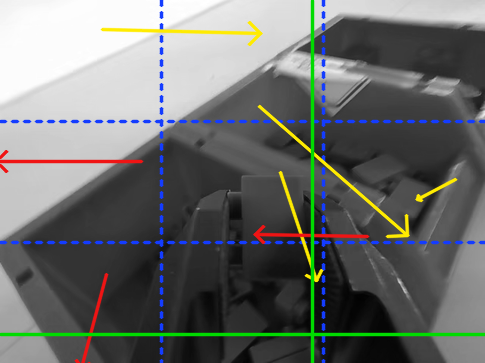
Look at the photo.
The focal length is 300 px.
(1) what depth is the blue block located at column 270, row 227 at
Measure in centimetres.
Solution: About 8.5 cm
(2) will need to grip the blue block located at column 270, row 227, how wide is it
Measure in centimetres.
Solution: About 1.8 cm
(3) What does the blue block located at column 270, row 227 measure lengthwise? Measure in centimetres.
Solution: About 3.0 cm
